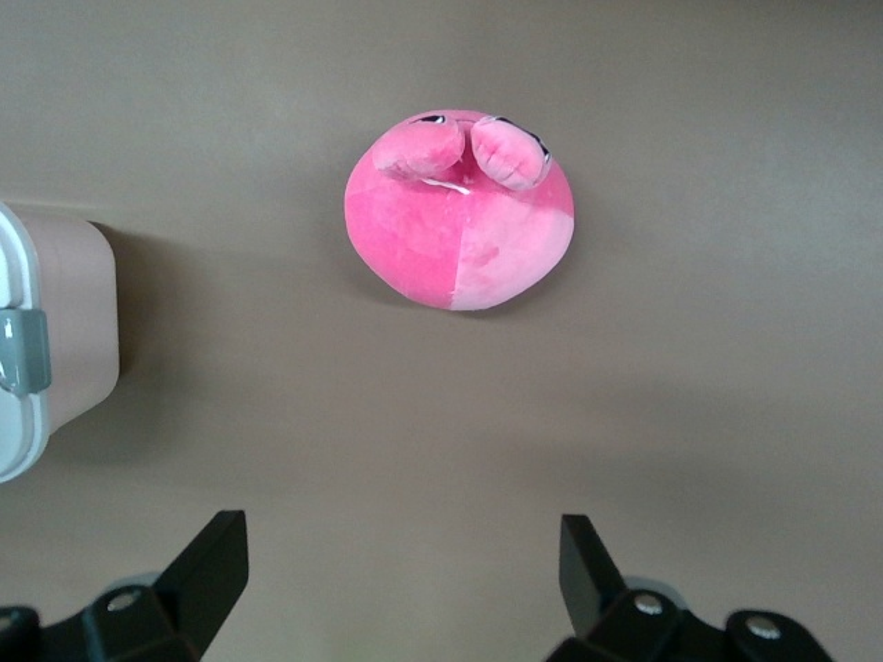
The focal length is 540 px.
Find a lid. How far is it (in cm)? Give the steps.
Position in the image: (25, 375)
Edge pixels: (25, 229), (25, 469)
Size in pixels = 469 - 229 = 240 px
True size: about 18.8 cm
Depth = focal length * true size / size in pixels = 540 * 18.8 / 240 = 42.3 cm
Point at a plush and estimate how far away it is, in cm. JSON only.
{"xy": [458, 200], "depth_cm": 37.6}
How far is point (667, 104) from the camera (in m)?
0.481
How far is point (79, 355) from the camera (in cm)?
46.9
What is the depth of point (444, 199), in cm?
37.9
